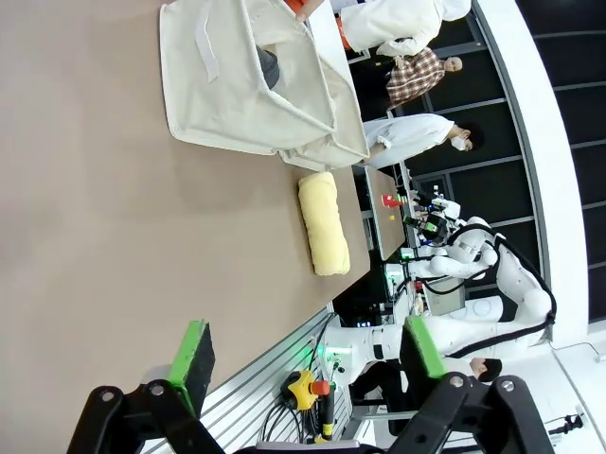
further back: the baskets @ x=252, y=80 or the pale yellow towel @ x=324, y=223:
pale yellow towel
camera depth of the spot at x=335, y=288 (mm):
825
proximity winner the spot at x=94, y=240 vs the spot at x=367, y=30:
spot at x=94, y=240
